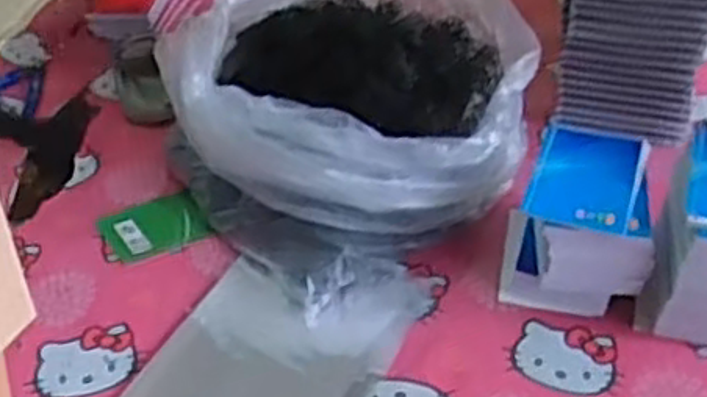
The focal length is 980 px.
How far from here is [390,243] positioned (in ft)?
2.832

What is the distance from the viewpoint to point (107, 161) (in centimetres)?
102.2

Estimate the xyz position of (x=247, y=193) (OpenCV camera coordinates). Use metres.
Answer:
(-0.094, -0.005, 0.870)

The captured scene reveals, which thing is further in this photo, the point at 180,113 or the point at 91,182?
the point at 91,182

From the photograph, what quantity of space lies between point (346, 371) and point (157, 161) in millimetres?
361

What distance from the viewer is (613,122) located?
1.020 m

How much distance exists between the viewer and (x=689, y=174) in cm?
82.3

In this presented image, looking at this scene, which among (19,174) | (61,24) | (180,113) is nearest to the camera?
(180,113)

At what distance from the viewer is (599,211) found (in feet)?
2.587

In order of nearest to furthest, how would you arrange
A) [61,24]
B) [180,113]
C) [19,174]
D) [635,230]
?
[635,230] < [180,113] < [19,174] < [61,24]

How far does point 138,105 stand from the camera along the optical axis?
1101 millimetres

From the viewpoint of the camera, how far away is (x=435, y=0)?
3.321 ft

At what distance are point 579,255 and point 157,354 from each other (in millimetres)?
353

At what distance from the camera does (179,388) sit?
2.517 ft

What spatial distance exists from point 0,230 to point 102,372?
317mm

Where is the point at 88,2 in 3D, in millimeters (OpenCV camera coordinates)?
(-350, -259, 1279)

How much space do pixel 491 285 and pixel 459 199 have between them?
8.2 centimetres

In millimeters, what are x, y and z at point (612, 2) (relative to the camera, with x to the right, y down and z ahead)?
(251, -191, 967)

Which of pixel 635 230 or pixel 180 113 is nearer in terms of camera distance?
pixel 635 230

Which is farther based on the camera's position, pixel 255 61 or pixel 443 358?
pixel 255 61

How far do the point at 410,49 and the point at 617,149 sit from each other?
8.01 inches

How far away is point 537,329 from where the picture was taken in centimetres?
83.1

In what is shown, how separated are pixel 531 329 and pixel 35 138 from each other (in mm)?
568
